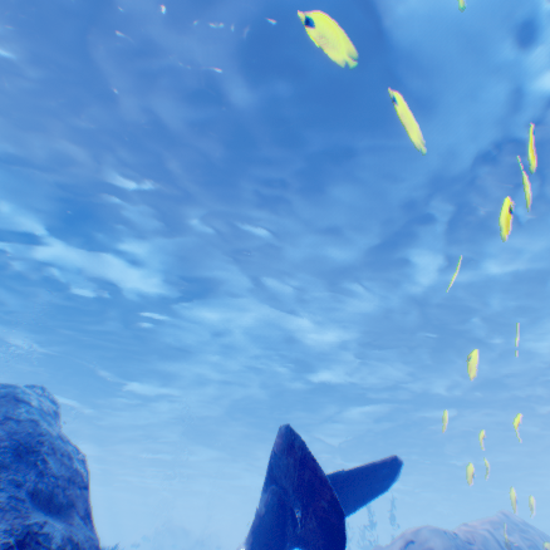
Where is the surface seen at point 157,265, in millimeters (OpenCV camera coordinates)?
(-4653, -269, 16543)

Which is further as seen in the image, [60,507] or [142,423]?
[142,423]

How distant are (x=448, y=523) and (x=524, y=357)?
51.0 metres

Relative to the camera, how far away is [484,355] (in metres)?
19.3

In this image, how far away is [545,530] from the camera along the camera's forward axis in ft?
145

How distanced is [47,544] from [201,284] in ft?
43.8

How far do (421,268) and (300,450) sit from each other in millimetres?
11408

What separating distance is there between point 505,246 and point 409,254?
3237 millimetres

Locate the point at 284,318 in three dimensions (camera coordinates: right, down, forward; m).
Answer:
(0.48, 2.10, 18.49)

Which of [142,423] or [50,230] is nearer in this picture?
[50,230]

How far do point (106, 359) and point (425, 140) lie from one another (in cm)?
2039

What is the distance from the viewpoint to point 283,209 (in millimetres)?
13675

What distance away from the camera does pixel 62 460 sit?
574cm

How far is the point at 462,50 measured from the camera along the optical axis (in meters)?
9.62

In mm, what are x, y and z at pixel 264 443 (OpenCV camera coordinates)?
(-864, 14555, 33071)

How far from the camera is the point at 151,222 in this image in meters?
14.8

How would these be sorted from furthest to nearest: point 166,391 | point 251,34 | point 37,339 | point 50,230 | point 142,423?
1. point 142,423
2. point 166,391
3. point 37,339
4. point 50,230
5. point 251,34

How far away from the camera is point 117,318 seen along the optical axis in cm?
1989

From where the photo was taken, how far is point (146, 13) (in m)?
9.91

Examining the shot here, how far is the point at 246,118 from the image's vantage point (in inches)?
452

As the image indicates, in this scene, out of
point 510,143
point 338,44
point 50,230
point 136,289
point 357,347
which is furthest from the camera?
point 357,347

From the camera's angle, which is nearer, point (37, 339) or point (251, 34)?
point (251, 34)

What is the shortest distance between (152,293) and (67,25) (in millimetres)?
10157
